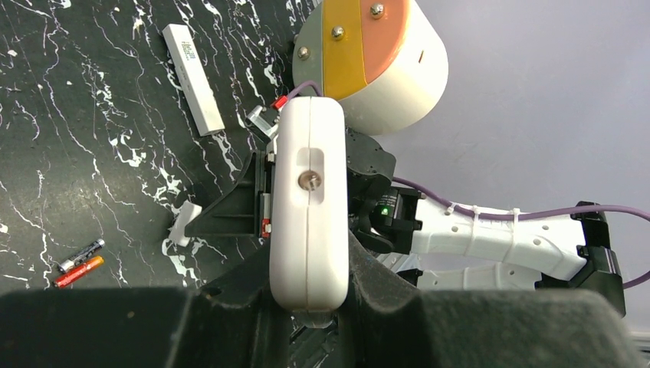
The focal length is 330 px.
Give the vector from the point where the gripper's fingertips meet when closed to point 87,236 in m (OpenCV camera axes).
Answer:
(-0.235, 0.033, 0.188)

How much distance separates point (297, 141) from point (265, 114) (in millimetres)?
324

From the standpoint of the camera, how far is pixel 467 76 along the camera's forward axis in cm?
70.2

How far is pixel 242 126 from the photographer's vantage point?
0.529 metres

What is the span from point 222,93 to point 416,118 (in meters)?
0.340

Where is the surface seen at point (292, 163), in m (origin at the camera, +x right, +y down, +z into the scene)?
(-0.007, -0.006, 0.086)

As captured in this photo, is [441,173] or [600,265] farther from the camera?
[441,173]

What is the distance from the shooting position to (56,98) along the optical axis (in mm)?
342

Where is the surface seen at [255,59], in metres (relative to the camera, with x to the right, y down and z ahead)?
(-0.112, -0.226, 0.584)

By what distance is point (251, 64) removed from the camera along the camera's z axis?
1.884 feet

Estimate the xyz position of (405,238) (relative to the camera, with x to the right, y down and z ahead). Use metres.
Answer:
(0.103, 0.061, 0.398)

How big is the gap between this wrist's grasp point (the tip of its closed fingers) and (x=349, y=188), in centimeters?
21.7

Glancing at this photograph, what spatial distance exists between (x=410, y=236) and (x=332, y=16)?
412 mm

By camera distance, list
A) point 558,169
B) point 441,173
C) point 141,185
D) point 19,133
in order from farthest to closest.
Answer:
1. point 441,173
2. point 558,169
3. point 141,185
4. point 19,133

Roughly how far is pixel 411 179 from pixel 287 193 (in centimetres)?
79.8

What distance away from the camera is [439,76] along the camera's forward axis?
57.3 cm

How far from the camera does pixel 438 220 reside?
0.394m

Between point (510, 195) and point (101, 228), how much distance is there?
2.456 feet

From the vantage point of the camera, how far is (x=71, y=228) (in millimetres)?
328

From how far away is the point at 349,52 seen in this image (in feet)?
1.753

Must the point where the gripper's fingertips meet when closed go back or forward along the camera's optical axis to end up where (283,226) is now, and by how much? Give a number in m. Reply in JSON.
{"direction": "back", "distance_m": 0.069}

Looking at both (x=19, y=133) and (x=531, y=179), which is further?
(x=531, y=179)

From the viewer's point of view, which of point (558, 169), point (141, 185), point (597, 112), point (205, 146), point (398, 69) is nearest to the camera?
point (141, 185)

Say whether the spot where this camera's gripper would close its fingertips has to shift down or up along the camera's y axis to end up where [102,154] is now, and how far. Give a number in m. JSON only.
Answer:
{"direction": "up", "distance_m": 0.054}

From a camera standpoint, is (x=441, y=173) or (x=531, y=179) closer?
(x=531, y=179)

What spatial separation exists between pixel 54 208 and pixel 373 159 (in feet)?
1.060

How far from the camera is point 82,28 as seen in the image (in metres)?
0.375
